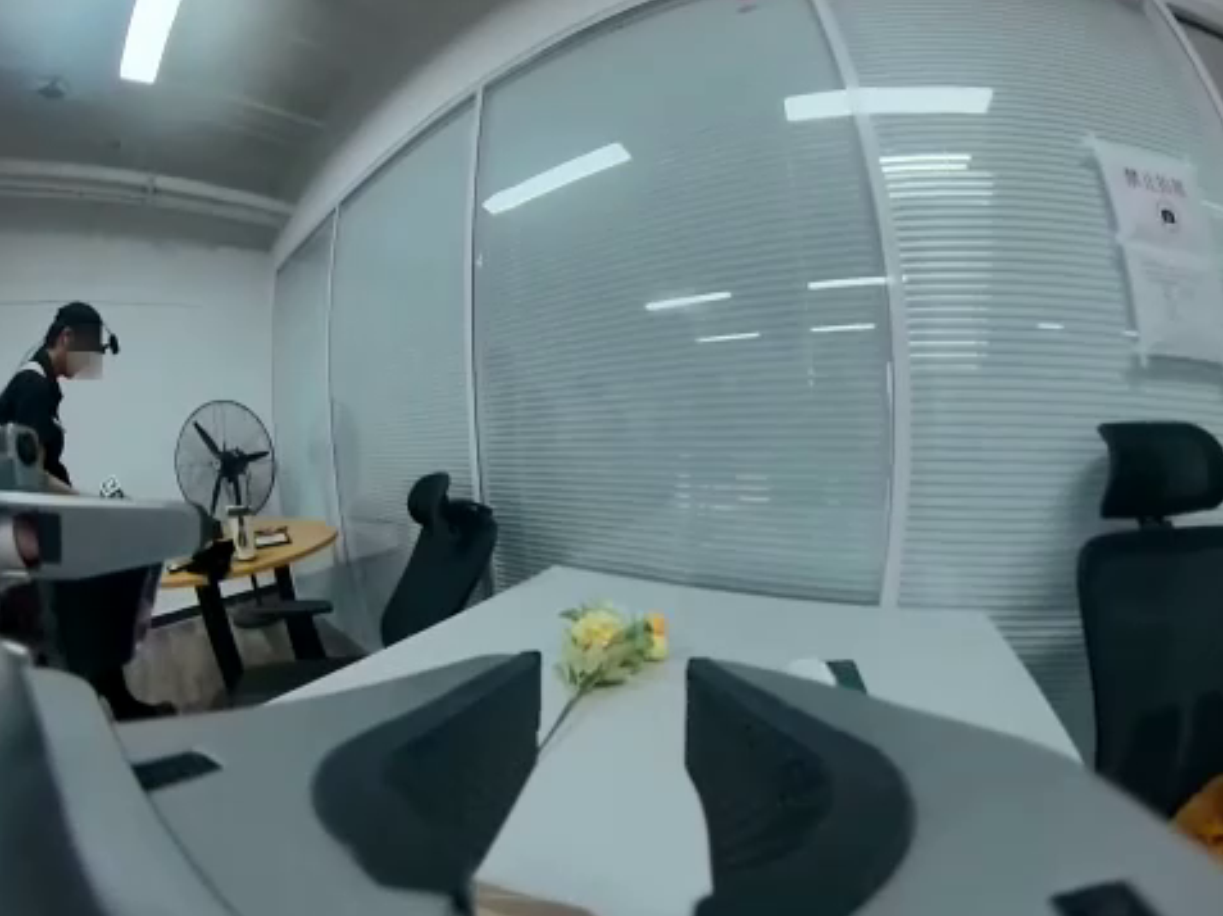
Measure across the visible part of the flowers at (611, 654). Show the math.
Real size ≈ 11.8 cm
Edge pixels: (603, 603), (616, 684)
Size in the image = sqrt((616 - 603)^2 + (684 - 603)^2) = 82 px
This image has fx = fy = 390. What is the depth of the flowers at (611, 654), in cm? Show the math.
Depth = focal length * real size / size in the image = 390 * 11.8 / 82 = 56.1 cm
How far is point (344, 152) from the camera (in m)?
1.469
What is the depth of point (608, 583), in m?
0.899
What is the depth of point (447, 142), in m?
1.105
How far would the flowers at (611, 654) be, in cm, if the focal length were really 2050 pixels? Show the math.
Depth = focal length * real size / size in the image = 2050 * 11.8 / 82 = 295.0 cm
